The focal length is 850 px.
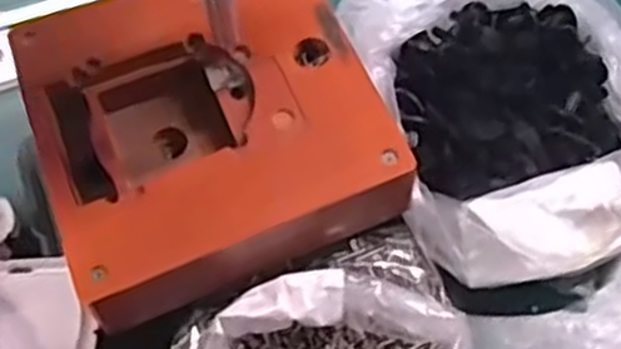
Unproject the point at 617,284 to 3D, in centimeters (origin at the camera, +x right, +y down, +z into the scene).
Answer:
(15.0, 5.3, 41.7)

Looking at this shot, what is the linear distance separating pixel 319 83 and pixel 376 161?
4.7cm

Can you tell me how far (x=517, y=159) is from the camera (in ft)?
1.345

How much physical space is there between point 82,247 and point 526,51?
0.242 m

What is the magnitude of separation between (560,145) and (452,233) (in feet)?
0.234

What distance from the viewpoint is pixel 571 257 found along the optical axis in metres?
0.382

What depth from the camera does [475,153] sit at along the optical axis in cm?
41.1

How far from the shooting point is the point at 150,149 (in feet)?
1.388

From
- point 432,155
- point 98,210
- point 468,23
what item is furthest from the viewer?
point 468,23

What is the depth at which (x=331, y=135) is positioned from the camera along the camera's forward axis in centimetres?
38.3

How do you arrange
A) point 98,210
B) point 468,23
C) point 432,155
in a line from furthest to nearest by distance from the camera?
point 468,23 > point 432,155 > point 98,210

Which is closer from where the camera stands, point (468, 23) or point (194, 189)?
point (194, 189)

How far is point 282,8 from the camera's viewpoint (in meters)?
0.414

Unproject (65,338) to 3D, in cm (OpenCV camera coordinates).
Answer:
(-10.5, 7.0, 38.4)

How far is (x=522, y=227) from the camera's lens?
1.273 feet

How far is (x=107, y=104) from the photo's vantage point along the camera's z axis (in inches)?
16.38

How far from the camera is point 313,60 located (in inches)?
16.07

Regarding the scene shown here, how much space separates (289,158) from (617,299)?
174mm

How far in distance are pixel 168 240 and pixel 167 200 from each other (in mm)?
17

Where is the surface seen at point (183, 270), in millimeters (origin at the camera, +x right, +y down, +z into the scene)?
(-55, 41, 384)

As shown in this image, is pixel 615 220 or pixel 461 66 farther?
pixel 461 66

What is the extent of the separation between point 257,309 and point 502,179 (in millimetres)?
130
